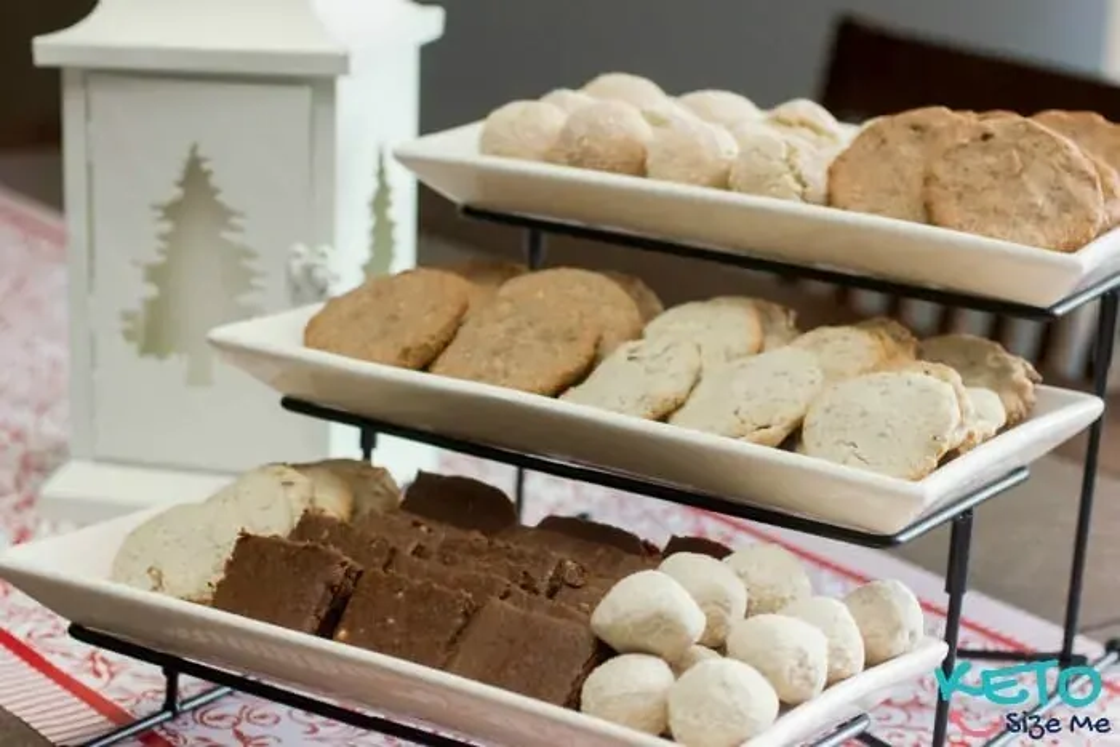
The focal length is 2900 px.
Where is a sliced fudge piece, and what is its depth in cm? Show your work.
Position in the image: (527, 653)
Opposite edges: (460, 642), (594, 664)
Span in the image = √((594 - 460)² + (664 - 642)²) = 136 px
Physical span ≈ 4.7 cm
Depth = focal length · physical span / span in the image = 2900 · 4.7 / 136 = 100.2 cm
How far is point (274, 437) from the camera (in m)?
1.371
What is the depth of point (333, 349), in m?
1.133
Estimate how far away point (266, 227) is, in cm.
133.6
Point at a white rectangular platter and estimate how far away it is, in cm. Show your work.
Position in the image: (632, 435)
Opposite edges: (210, 339), (1080, 429)
Span in the image = √((1080 - 210)² + (429 - 339)²) = 875 px
Physical span ≈ 32.5 cm
Depth = focal length · physical span / span in the image = 2900 · 32.5 / 875 = 107.7 cm
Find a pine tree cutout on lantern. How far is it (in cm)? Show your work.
Position in the image: (188, 261)
Opposite edges: (188, 383), (197, 146)
Span in the image = √((197 - 188)² + (383 - 146)²) = 237 px
Physical span ≈ 11.1 cm
Depth = focal length · physical span / span in the image = 2900 · 11.1 / 237 = 135.8 cm
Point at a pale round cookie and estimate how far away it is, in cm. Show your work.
Position in the image: (1016, 186)
Opposite edges: (928, 168), (1103, 205)
Span in the image = √((1103 - 928)² + (205 - 168)²) = 179 px
Physical span ≈ 6.7 cm
Depth = focal length · physical span / span in the image = 2900 · 6.7 / 179 = 108.5 cm
